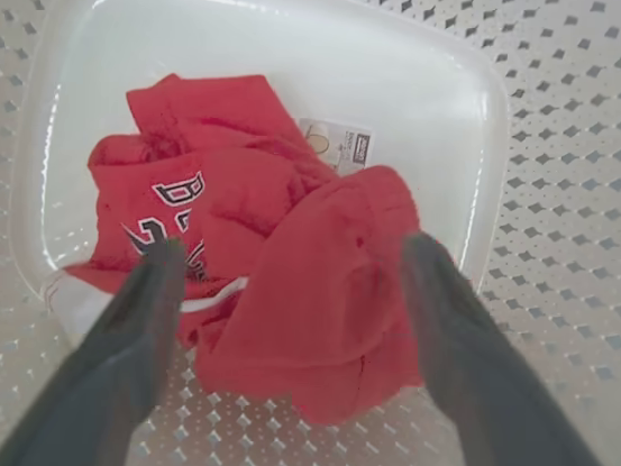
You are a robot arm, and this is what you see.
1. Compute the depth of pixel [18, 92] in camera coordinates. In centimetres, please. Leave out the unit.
24.8
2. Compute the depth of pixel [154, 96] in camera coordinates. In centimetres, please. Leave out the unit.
27.3
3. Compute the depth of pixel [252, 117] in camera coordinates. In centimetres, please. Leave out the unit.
27.0
